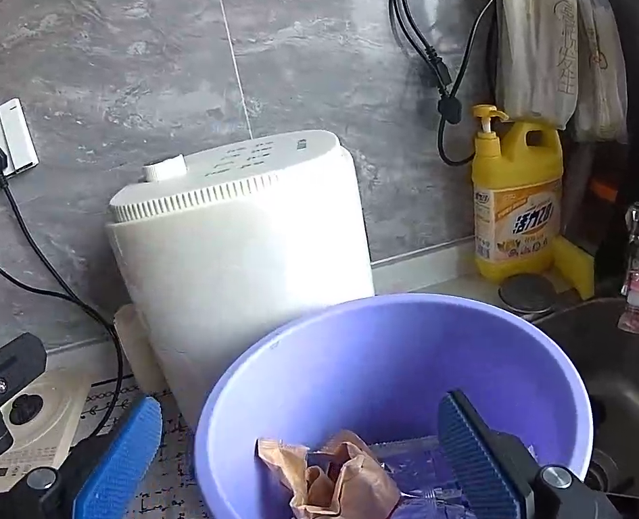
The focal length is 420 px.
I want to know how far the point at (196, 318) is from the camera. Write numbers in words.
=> Eleven inches.
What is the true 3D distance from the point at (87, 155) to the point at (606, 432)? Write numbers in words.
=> Thirty inches.
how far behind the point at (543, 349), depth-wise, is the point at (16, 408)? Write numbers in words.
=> Eight inches.
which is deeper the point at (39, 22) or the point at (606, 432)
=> The point at (606, 432).
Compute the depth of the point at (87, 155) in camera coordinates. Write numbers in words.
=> Seventeen inches.
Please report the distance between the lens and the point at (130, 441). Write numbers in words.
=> Four inches.
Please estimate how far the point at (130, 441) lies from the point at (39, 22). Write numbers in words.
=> Twenty inches.
